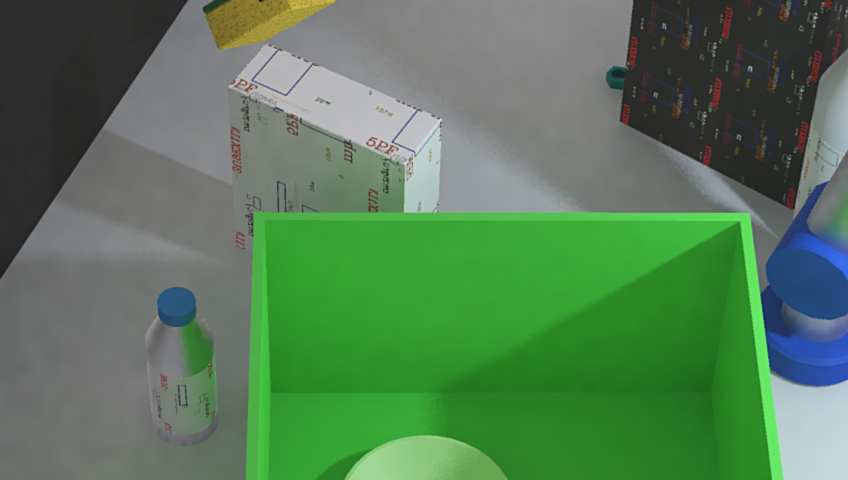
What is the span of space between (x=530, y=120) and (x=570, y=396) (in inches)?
12.40

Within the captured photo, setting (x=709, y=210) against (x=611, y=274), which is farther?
(x=709, y=210)

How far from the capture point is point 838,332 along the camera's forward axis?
2.21 m

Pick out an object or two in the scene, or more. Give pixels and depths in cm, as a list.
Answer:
- nut (616, 73): 245.6 cm

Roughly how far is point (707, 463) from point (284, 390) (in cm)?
35.1

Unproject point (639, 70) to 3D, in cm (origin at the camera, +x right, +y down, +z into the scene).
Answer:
(19.0, -14.9, 236.1)

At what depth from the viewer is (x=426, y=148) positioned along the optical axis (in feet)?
7.04

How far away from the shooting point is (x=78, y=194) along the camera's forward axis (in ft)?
7.72

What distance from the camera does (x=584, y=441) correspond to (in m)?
2.19

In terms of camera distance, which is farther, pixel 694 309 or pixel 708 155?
pixel 708 155

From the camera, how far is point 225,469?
216.4cm

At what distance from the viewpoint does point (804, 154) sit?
2.31 m

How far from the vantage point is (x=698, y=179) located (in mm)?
2380

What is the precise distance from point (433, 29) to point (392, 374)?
0.43 meters

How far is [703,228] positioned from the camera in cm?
206.3

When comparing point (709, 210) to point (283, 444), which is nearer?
point (283, 444)

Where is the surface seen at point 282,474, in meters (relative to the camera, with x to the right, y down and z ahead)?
(-0.114, 0.189, 2.159)

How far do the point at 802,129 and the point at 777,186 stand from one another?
83 millimetres
